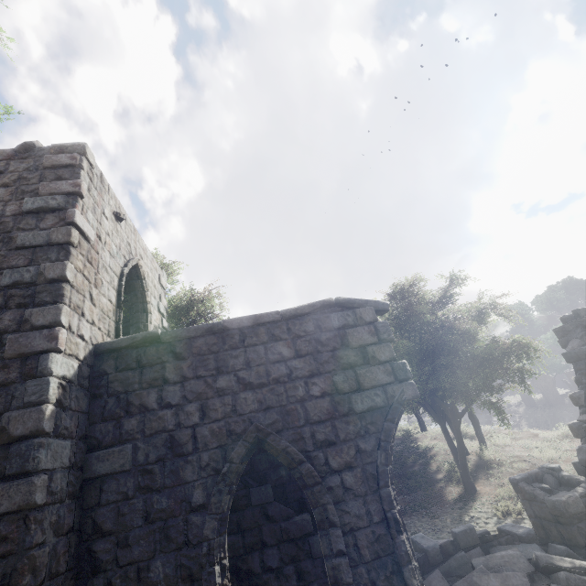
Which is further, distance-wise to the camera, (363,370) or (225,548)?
(363,370)

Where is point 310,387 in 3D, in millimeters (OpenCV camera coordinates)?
(344, 1827, 5648)

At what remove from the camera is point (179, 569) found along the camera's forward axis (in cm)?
430

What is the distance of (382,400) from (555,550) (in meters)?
5.90

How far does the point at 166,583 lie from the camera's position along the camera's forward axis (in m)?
4.23

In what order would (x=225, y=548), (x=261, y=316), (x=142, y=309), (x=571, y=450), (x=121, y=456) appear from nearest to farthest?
(x=225, y=548)
(x=121, y=456)
(x=261, y=316)
(x=142, y=309)
(x=571, y=450)

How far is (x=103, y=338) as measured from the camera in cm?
612

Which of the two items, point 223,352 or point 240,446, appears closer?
point 240,446

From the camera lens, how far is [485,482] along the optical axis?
45.5 ft

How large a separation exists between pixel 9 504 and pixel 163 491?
74.3 inches

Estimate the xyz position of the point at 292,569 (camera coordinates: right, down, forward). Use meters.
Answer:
(-0.01, 6.22, 6.61)

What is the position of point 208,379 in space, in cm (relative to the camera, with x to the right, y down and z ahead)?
(-161, 165, 559)

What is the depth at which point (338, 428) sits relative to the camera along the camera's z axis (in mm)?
5344

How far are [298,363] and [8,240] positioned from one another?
586 centimetres

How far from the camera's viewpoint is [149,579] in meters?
4.23

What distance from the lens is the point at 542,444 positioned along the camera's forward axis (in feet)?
53.5

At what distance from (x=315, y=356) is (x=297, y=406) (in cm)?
102

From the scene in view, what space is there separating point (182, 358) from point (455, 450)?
14.4 m

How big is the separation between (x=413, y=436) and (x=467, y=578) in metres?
20.2

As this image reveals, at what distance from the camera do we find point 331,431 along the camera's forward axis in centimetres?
532

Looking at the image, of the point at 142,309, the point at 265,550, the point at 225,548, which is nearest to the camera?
the point at 225,548

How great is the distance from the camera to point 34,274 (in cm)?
508

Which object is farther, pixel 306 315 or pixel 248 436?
pixel 306 315
